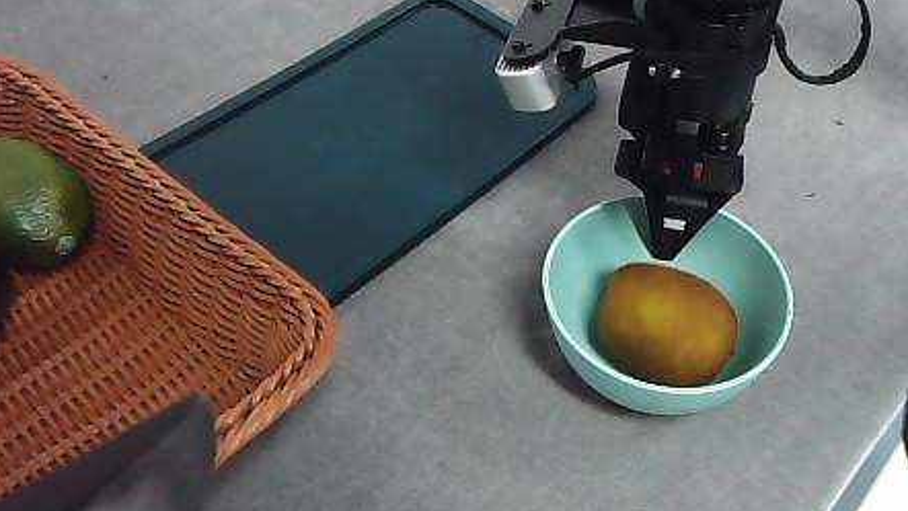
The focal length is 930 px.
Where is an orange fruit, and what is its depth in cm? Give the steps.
Pixel: (666, 325)
Edge pixels: (598, 303), (734, 349)
Size in pixels = √((734 - 598)² + (349 - 303)²) = 144 px
Actual size ≈ 7.0 cm
Depth = focal length × actual size / size in pixels = 930 × 7.0 / 144 = 45.2 cm
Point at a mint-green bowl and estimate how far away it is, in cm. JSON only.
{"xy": [563, 294], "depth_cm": 47.1}
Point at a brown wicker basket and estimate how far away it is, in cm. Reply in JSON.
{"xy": [120, 317], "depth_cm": 46.5}
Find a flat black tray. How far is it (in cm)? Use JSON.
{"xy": [366, 138], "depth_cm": 57.3}
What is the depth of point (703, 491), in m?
0.435
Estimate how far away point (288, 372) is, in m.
0.390
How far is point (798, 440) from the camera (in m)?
0.457
